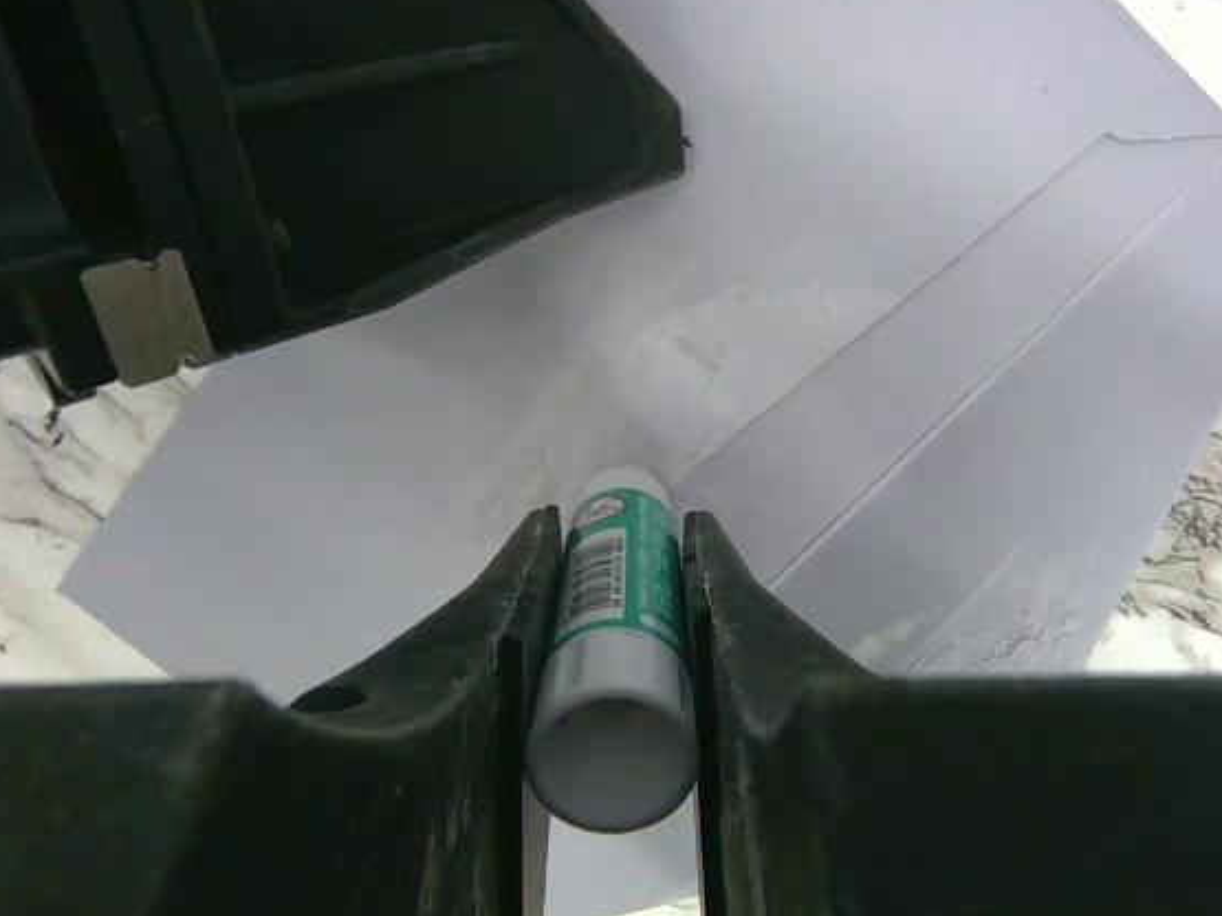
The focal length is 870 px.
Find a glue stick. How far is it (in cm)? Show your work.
Pixel: (613, 754)
Endpoints: (551, 649), (685, 649)
Size in pixels = 685 - 551 = 134 px
True size ≈ 1.4 cm
Depth = focal length × true size / size in pixels = 870 × 1.4 / 134 = 9.1 cm
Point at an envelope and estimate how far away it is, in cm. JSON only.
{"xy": [952, 289], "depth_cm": 15.2}
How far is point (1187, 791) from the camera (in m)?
0.031
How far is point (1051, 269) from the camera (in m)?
0.149
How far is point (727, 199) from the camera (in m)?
0.151
